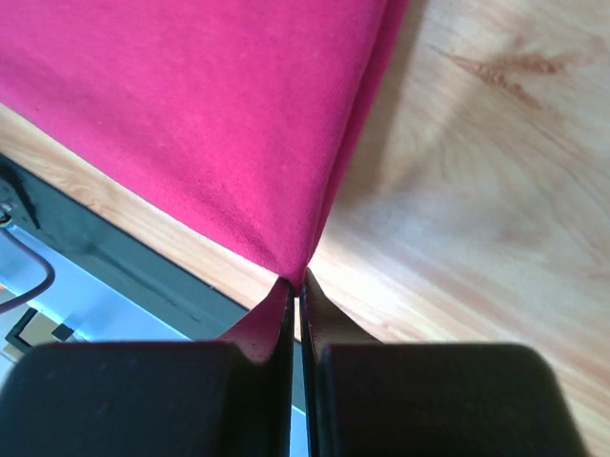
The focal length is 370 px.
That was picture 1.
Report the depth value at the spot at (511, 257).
It's roughly 12.0 cm from the lens.

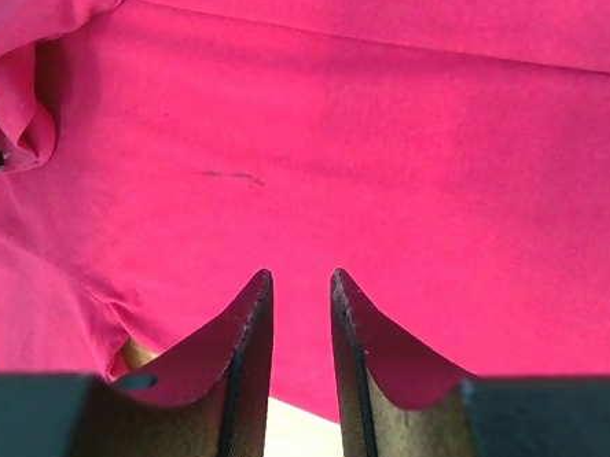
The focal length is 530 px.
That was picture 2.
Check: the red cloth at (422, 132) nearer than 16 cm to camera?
nope

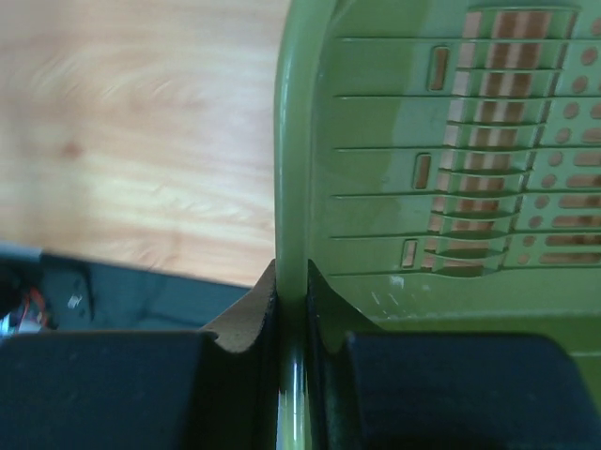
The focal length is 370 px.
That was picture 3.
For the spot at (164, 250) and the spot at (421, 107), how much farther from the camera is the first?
It's 16.5 cm deeper.

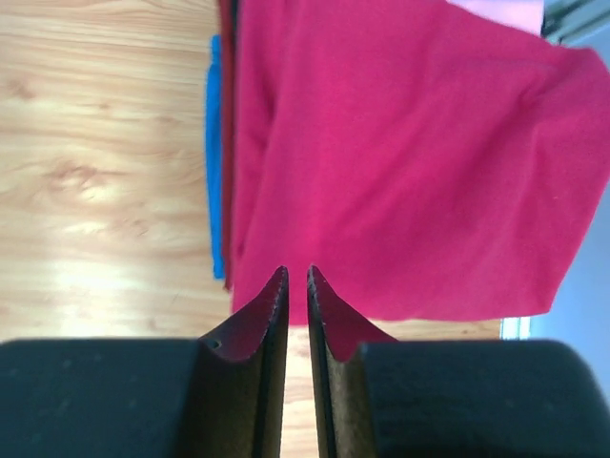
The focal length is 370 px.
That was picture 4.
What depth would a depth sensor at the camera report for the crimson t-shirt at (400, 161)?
Roughly 22.4 cm.

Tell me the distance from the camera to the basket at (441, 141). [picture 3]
20.4 cm.

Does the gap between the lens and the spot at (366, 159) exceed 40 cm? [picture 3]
nope

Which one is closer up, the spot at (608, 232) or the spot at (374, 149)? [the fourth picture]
Should be the spot at (374, 149).

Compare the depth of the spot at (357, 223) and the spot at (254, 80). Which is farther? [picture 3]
The spot at (254, 80) sits farther back.

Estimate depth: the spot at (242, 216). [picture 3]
Looks like 33.6 cm.

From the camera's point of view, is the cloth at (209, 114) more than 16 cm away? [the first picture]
nope

